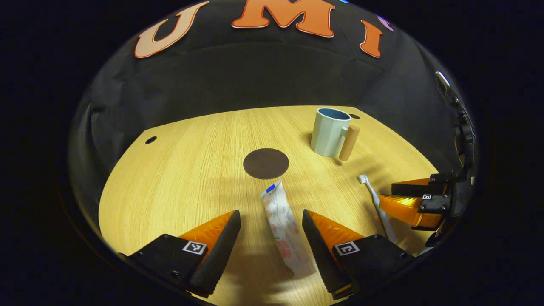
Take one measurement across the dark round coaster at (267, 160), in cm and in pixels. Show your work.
Physical span ≈ 8.7 cm
Edge pixels: (243, 163), (288, 163)
Span in pixels = 288 - 243 = 45 px
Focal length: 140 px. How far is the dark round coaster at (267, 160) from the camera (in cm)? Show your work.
Distance = focal length · physical span / span in pixels = 140 · 8.7 / 45 = 27.1 cm
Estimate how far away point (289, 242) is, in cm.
13.1
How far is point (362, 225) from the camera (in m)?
0.15
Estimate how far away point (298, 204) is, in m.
0.19
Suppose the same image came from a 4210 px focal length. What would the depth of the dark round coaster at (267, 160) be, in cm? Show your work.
Distance = focal length · physical span / span in pixels = 4210 · 8.7 / 45 = 813.9 cm
